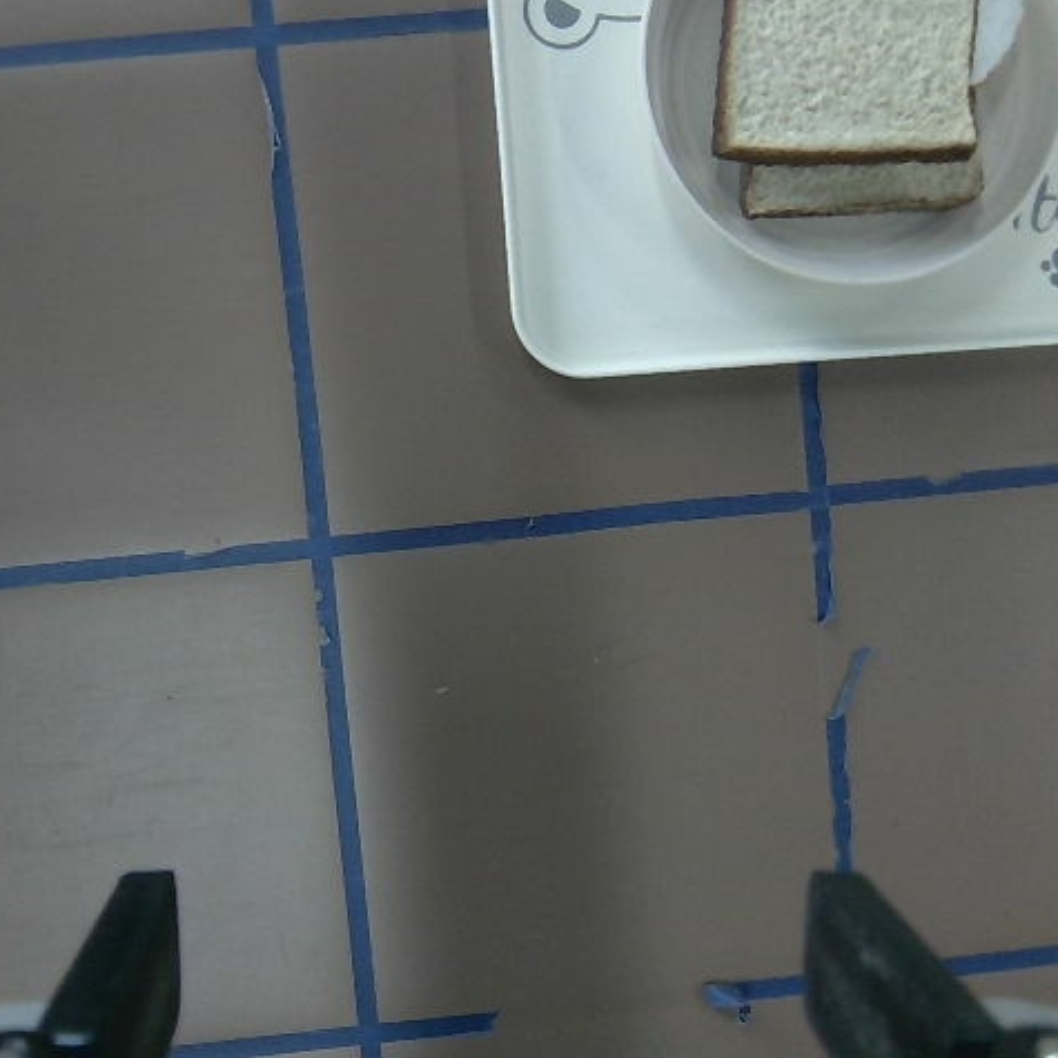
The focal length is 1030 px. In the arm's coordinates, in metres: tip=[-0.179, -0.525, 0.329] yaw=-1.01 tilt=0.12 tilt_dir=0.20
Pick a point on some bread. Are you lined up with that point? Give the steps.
Bread: at (836, 76)
Going straight down, the gripper lands at: (409, 645)
Offset right in the picture ~ 0.189 m
Offset up in the picture ~ 0.250 m
Picture right, in the arm's axes = (cos(yaw), sin(yaw)) = (cos(-1.01), sin(-1.01)) = (0.532, -0.847)
Picture up, in the arm's axes = (-sin(yaw), cos(yaw)) = (0.847, 0.532)
Move = offset right * picture right + offset up * picture up = 0.189 * (0.532, -0.847) + 0.250 * (0.847, 0.532) = (0.312, -0.027) m
New position = tip + move = (-0.179, -0.525) + (0.312, -0.027) = (0.133, -0.552) m
Distance to move = sqrt(0.312**2 + (-0.027)**2) = 0.313 m
Lined up (within 0.02 m)? 0.313 >= 0.02, so no
